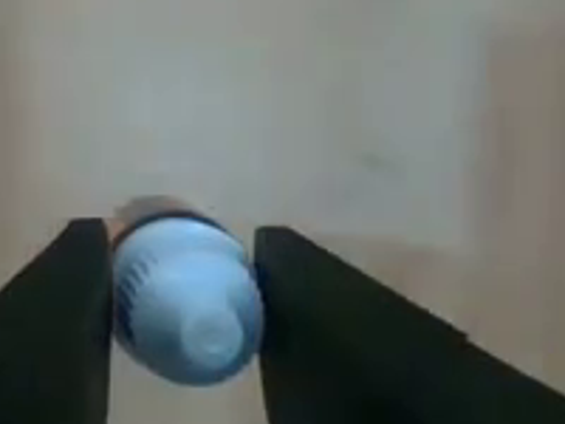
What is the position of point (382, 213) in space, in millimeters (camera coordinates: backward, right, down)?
(-193, 19, 0)

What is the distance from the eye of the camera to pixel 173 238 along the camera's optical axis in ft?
0.34

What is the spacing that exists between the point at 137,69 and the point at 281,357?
0.10m

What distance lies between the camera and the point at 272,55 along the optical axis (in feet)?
0.62

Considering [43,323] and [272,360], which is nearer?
[43,323]

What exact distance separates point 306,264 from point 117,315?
0.02m

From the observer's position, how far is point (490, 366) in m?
0.08

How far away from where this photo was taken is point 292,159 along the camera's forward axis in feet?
0.62

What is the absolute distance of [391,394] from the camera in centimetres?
7.1

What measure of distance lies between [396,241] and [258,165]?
0.104 feet

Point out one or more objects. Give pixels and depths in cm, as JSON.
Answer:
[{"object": "small white-capped dropper bottle", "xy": [182, 295], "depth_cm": 9.8}]

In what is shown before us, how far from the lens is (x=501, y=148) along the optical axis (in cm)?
19.9

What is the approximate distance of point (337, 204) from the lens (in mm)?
190

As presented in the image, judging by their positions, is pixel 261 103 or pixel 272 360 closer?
pixel 272 360

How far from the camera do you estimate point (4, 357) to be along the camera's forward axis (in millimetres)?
71

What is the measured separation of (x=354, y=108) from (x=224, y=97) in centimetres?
2.7

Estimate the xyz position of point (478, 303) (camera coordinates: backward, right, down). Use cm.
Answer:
(-19.7, 3.8, 1.8)
